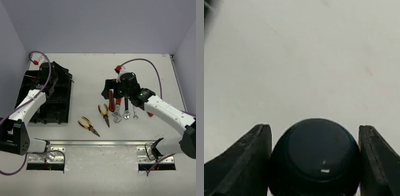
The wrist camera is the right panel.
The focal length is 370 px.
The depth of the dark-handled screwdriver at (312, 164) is 12.5 cm.
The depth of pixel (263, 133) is 13.4 cm.
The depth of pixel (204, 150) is 33.7 cm.
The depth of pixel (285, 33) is 39.7 cm.
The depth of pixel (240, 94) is 36.0 cm.
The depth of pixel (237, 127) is 35.7 cm.
